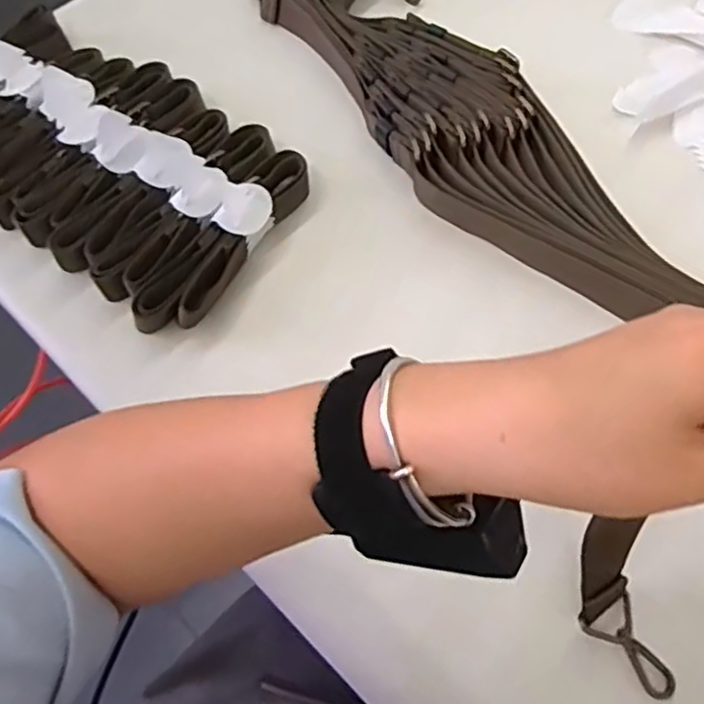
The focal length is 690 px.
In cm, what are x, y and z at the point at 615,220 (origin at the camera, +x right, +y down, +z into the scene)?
(21.9, -11.0, 55.0)

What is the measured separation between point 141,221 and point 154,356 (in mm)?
114

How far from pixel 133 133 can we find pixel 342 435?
439 mm

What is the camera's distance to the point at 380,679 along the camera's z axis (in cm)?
45.2

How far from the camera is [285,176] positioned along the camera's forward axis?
0.58m

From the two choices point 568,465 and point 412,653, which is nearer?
point 568,465

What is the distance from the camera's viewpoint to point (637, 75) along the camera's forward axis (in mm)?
659

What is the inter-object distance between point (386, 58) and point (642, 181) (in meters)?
0.27

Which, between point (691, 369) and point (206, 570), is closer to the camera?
point (691, 369)

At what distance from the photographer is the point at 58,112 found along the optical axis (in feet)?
2.00

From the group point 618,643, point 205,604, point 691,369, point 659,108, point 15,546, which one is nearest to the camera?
point 691,369

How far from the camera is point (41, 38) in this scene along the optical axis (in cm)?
66.3

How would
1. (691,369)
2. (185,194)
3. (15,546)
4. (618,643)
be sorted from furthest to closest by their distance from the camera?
(185,194)
(618,643)
(15,546)
(691,369)

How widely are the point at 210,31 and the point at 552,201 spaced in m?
0.53

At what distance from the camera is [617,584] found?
447 millimetres

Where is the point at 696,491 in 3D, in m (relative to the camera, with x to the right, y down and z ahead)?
(0.103, 0.041, 0.203)

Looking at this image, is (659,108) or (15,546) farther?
(659,108)

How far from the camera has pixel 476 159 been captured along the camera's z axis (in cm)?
58.5

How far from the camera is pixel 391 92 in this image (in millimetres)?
619

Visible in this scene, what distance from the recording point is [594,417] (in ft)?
0.66

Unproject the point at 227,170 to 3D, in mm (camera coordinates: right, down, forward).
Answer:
(-107, -158, 587)

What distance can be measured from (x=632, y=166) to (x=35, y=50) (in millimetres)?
581

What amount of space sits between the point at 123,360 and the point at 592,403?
1.380 ft
